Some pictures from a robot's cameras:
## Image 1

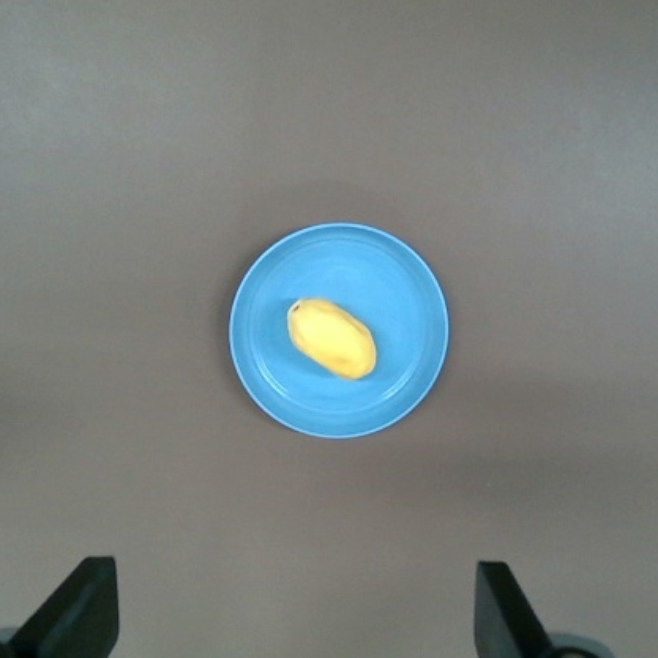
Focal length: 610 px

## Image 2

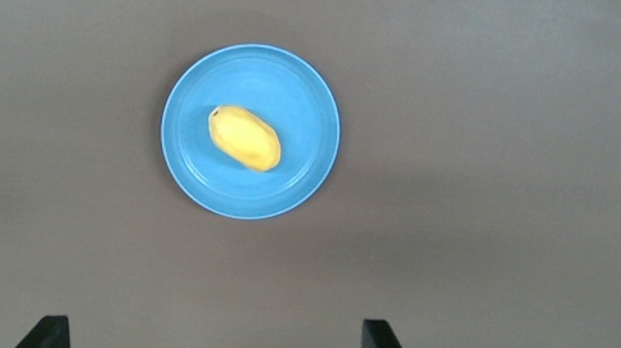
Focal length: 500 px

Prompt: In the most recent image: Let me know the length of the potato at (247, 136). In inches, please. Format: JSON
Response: {"value_in": 3.4}

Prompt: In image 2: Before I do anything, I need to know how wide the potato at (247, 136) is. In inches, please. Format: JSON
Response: {"value_in": 2.0}

